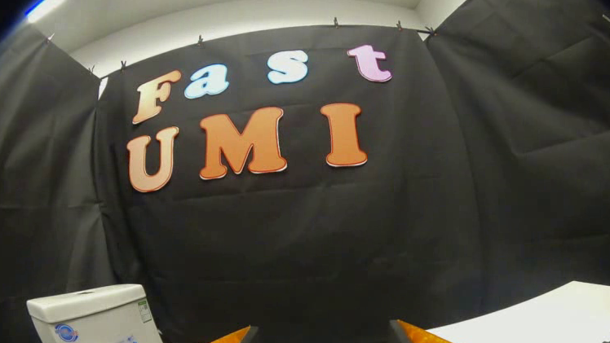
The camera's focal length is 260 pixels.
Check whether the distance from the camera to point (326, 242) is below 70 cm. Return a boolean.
false
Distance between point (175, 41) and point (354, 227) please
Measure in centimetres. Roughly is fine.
191 cm
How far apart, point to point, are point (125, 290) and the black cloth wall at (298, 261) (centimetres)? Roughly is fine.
76 cm
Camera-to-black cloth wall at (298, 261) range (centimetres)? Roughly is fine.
110 cm
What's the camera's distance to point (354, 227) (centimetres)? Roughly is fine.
112 cm
